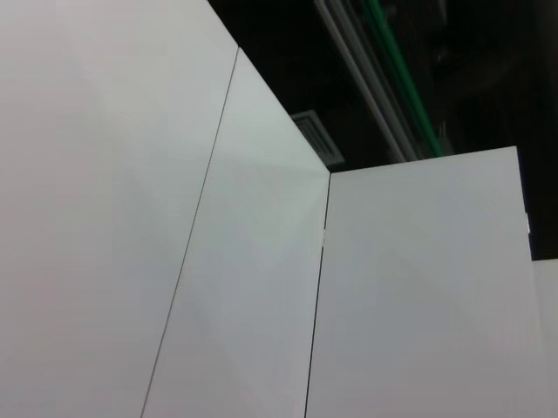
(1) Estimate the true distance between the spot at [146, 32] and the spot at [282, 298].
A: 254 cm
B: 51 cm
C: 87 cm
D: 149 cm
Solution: B
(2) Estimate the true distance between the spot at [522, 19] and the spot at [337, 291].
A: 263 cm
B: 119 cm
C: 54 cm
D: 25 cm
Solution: A
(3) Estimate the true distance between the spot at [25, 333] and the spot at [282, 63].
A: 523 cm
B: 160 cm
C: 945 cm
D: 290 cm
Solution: D
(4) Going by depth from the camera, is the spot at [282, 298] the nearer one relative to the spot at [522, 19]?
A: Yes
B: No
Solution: A
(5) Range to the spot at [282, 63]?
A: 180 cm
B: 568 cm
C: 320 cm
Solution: C
